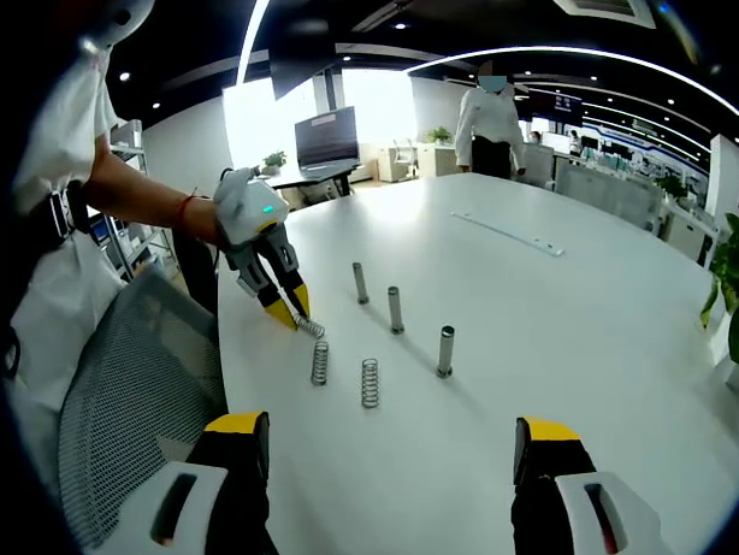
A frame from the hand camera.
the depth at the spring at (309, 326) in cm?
31.0

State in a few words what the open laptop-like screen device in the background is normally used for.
computing and viewing information

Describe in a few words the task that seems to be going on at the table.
placing springs onto metal pegs

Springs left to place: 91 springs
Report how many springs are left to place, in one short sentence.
There are 91 springs left to place.

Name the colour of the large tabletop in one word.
White

